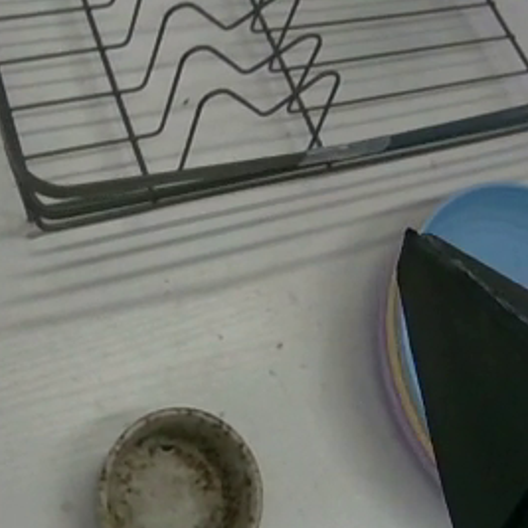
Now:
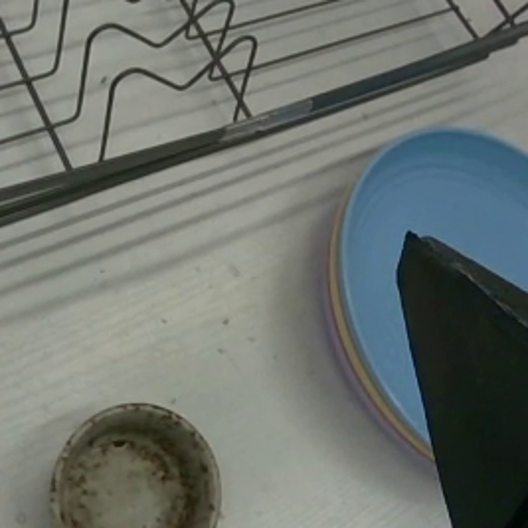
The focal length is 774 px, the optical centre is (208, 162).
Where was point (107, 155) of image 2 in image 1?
[187, 165]
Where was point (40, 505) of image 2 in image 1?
[85, 495]
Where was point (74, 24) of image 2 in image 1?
[168, 44]
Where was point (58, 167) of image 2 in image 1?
[137, 174]
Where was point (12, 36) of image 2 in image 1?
[107, 50]
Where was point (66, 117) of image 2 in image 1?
[149, 131]
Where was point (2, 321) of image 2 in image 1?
[68, 316]
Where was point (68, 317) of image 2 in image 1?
[130, 320]
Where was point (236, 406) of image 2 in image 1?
[282, 428]
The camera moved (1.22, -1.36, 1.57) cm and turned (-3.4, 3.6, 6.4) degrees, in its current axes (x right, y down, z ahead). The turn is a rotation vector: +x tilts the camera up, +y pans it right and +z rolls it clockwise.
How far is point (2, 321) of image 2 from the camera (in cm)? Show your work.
Match in image 1: (68, 316)
Lens distortion: small
Without the rotation = (68, 316) rotated by (3.4, -3.6, -6.4) degrees = (35, 288)
Shift in x = 35 − 2 = 33 px
Pixels from centre = 35 − 208 = -173 px
Depth = (focal length × move right − pixels from centre × move ahead) ÷ shift = (774 × 1.22 − (-173) × 1.57) ÷ 33 = (944.28 − (-271.61)) ÷ 33 = 1215.89 ÷ 33 = 36.8 cm
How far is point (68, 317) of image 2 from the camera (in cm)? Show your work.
Match in image 1: (130, 320)
Lens distortion: small
Without the rotation = (130, 320) rotated by (3.4, -3.6, -6.4) degrees = (97, 284)
Shift in y = 284 − 317 = -33 px
Pixels from centre = 284 − 162 = 122 px
Depth = (focal length × move down − pixels from centre × move ahead) ÷ shift = (774 × (-1.36) − 122 × 1.57) ÷ (-33) = (-1052.64 − 191.54) ÷ (-33) = -1244.18 ÷ (-33) = 37.7 cm
